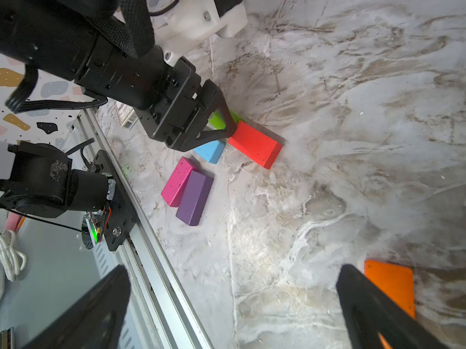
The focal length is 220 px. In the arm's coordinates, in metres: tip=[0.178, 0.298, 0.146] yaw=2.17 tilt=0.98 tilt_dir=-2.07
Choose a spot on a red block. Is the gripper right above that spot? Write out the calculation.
Red block: at (262, 149)
Where the gripper would land: (318, 260)
Offset right in the picture ≈ -0.041 m
Offset up in the picture ≈ 0.102 m
Picture right, in the arm's axes = (cos(yaw), sin(yaw)) = (cos(2.17), sin(2.17)) = (-0.564, 0.826)
Picture up, in the arm's axes = (-sin(yaw), cos(yaw)) = (-0.826, -0.564)
Move = offset right · picture right + offset up · picture up = -0.041 · (-0.564, 0.826) + 0.102 · (-0.826, -0.564) = (-0.061, -0.091) m
Goal = tip + move = (0.178, 0.298) + (-0.061, -0.091) = (0.117, 0.207) m
Distance to move = √((-0.061)² + (-0.091)²) = 0.110 m
Lined up (within 0.02 m)? 0.110 ≥ 0.02, so no
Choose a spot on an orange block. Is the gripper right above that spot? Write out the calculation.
Orange block: at (393, 277)
Where the gripper would land: (318, 260)
Offset right in the picture ≈ 0.053 m
Offset up in the picture ≈ -0.007 m
Picture right, in the arm's axes = (cos(yaw), sin(yaw)) = (cos(2.17), sin(2.17)) = (-0.564, 0.826)
Picture up, in the arm's axes = (-sin(yaw), cos(yaw)) = (-0.826, -0.564)
Move = offset right · picture right + offset up · picture up = 0.053 · (-0.564, 0.826) + (-0.007) · (-0.826, -0.564) = (-0.024, 0.048) m
Goal = tip + move = (0.178, 0.298) + (-0.024, 0.048) = (0.154, 0.346) m
Distance to move = √((-0.024)² + 0.048²) = 0.054 m
Lined up (within 0.02 m)? 0.054 ≥ 0.02, so no
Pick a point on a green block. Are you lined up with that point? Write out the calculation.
Green block: at (216, 126)
Where the gripper would land: (318, 260)
Offset right in the picture ≈ -0.094 m
Offset up in the picture ≈ 0.137 m
Picture right, in the arm's axes = (cos(yaw), sin(yaw)) = (cos(2.17), sin(2.17)) = (-0.564, 0.826)
Picture up, in the arm's axes = (-sin(yaw), cos(yaw)) = (-0.826, -0.564)
Move = offset right · picture right + offset up · picture up = -0.094 · (-0.564, 0.826) + 0.137 · (-0.826, -0.564) = (-0.060, -0.155) m
Goal = tip + move = (0.178, 0.298) + (-0.060, -0.155) = (0.118, 0.143) m
Distance to move = √((-0.060)² + (-0.155)²) = 0.166 m
Lined up (within 0.02 m)? 0.166 ≥ 0.02, so no
